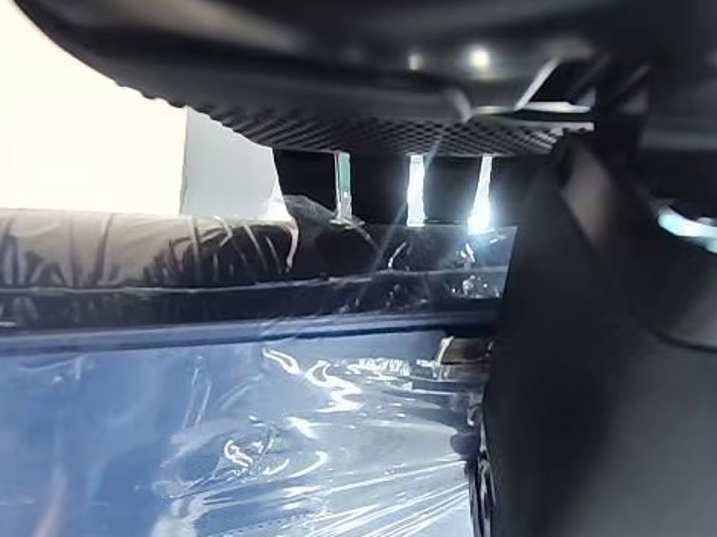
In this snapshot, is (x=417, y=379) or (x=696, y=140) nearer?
(x=696, y=140)

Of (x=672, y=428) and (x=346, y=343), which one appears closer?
(x=672, y=428)

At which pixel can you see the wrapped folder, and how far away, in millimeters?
(148,466), 88 millimeters

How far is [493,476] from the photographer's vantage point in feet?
0.245

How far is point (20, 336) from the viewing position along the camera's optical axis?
0.073m

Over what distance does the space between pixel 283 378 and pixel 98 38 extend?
0.185 ft

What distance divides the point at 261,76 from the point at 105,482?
0.077m

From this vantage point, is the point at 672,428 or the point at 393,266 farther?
the point at 393,266

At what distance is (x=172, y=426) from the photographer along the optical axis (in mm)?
84

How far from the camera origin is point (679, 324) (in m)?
0.040

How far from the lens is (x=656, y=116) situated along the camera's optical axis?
4.5cm

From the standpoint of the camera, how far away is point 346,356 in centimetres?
8.6

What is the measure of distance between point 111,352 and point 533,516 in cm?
6.7

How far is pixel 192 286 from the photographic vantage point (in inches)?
3.14

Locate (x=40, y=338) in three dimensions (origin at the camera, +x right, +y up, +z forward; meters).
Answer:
(-0.046, -0.010, 0.073)

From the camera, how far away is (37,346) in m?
0.074

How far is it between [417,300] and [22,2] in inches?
2.68

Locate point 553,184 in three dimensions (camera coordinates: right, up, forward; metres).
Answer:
(0.025, 0.011, 0.055)
